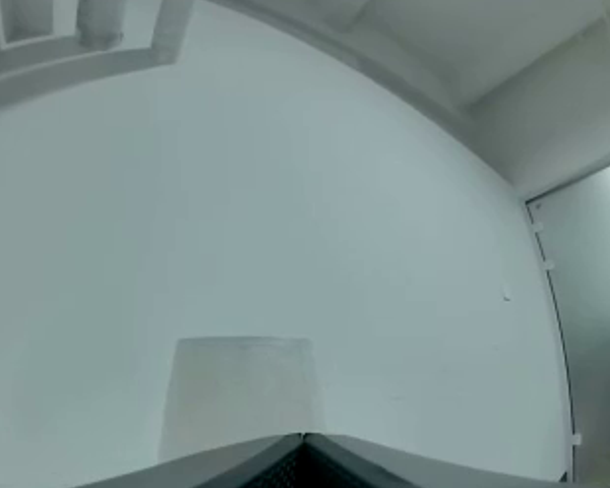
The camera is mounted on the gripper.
Can you tell how far point (445, 180) is from the camera? No need to be exact.
About 152 centimeters.
Along the viewing direction, how far away is point (278, 248)? No need to be exact.
About 78 centimeters.
Which is further off, point (546, 437) or point (431, 424)?
Point (546, 437).
